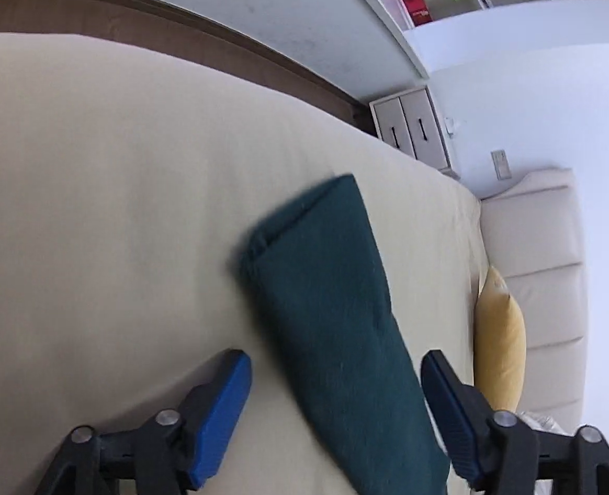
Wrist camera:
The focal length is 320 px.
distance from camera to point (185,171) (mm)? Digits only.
113
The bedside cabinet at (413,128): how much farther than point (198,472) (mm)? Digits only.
1408
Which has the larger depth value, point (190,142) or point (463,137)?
point (463,137)
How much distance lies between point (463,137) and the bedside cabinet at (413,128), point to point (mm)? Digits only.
409
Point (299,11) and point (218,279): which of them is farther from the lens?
point (299,11)
